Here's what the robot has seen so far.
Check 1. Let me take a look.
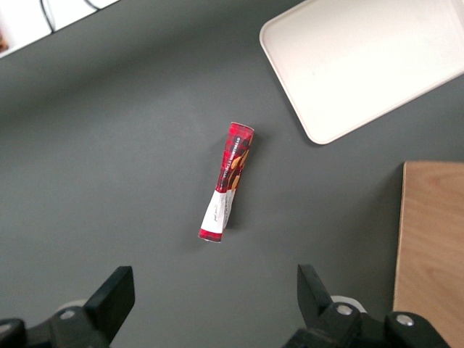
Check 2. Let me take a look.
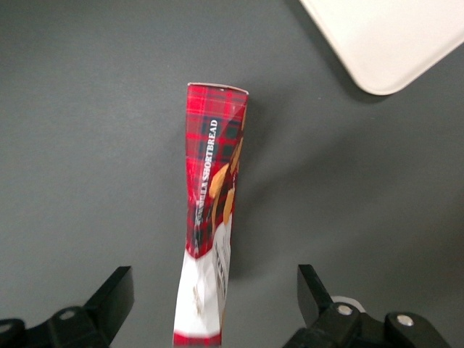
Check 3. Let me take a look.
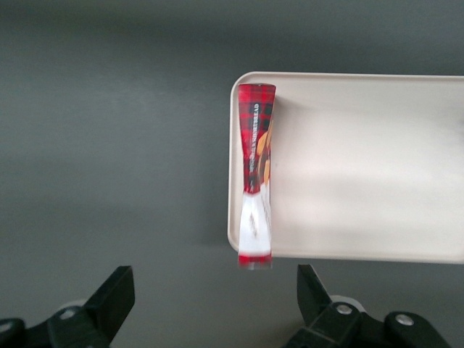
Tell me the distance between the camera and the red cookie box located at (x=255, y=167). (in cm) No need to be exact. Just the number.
30

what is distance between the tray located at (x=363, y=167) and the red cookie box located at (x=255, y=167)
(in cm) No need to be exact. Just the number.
19

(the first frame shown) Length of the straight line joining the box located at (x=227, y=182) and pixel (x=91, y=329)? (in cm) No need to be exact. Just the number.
40

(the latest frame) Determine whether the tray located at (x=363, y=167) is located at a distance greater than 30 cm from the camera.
yep

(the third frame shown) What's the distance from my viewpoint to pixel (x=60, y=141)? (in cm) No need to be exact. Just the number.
41

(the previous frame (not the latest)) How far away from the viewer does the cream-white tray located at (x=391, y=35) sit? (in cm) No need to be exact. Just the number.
27

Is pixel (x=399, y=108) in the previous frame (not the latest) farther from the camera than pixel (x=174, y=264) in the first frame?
nope

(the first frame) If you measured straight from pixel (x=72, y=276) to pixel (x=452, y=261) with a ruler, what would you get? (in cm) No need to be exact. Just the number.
73

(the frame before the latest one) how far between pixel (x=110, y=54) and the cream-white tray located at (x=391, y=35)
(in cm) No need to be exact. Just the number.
27

